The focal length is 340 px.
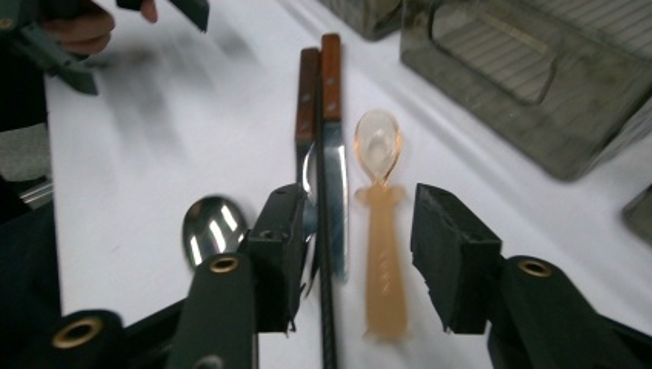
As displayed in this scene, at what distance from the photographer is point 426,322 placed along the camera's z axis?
0.15 meters

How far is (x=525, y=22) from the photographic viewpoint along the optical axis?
0.15 m

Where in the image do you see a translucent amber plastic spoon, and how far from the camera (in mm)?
(382, 231), 166 mm

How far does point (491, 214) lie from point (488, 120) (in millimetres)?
64

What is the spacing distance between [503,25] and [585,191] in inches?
3.83

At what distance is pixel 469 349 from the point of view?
141mm

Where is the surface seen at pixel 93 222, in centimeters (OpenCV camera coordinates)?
(-14.4, 2.3, 20.6)

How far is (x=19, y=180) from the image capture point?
3.637ft

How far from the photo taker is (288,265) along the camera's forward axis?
0.07 metres

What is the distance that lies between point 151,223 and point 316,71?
152mm

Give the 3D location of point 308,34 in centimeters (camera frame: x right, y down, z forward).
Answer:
(-1.5, -13.4, 29.8)

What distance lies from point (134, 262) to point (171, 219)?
0.099 ft

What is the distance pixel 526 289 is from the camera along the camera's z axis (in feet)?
0.20

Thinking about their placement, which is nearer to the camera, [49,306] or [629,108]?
[629,108]

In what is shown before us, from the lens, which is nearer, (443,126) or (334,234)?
(334,234)

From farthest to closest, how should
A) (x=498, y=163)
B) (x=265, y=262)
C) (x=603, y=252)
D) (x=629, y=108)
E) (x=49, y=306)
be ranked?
(x=49, y=306)
(x=498, y=163)
(x=603, y=252)
(x=629, y=108)
(x=265, y=262)

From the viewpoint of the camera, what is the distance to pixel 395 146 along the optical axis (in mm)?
206

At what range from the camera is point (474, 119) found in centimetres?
21.5
